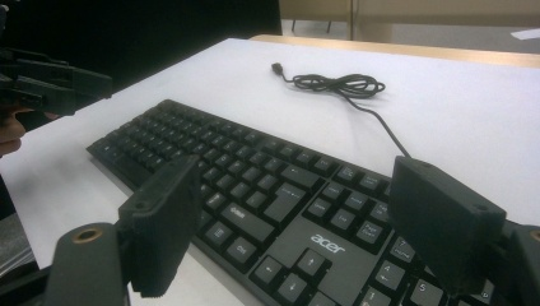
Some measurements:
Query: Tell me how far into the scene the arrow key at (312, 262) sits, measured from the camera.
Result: 6.8 inches
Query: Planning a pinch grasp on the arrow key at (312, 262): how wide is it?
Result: 0.5 inches
